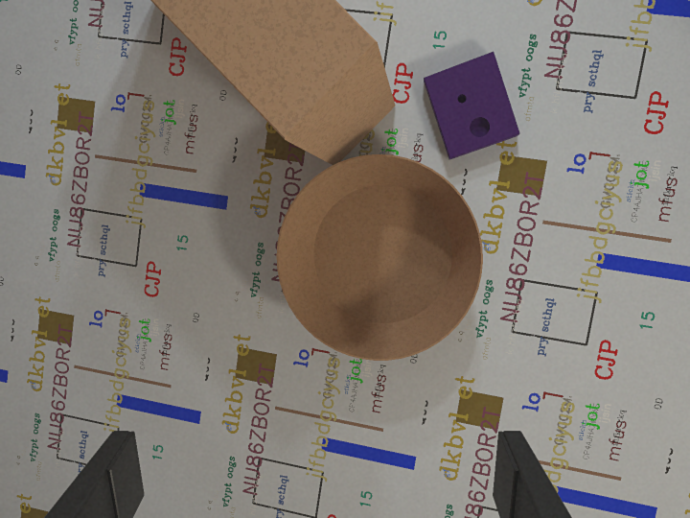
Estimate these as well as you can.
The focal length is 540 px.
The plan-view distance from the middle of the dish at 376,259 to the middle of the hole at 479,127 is 12.0 centimeters.
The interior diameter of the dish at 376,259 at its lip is 14.5 centimeters.
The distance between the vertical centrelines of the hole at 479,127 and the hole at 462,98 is 2.5 centimeters.
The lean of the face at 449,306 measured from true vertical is 23 deg.
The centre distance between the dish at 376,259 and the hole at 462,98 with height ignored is 13.1 centimeters.
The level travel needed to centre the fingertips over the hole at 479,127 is 14.3 centimeters.
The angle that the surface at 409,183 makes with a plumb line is 24 deg.
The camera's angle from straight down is 10 deg.
